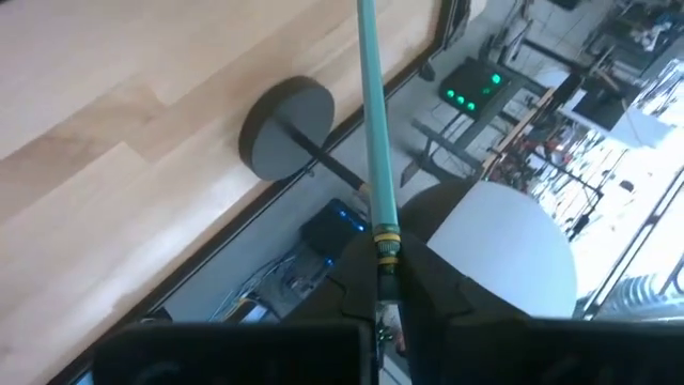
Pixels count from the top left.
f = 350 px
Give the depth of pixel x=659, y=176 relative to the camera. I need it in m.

3.63 metres or so.

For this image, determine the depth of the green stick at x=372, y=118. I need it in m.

I'd say 0.13 metres.

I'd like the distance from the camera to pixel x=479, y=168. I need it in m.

3.70 metres or so.

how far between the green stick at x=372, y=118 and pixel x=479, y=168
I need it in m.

They're about 3.87 metres apart.

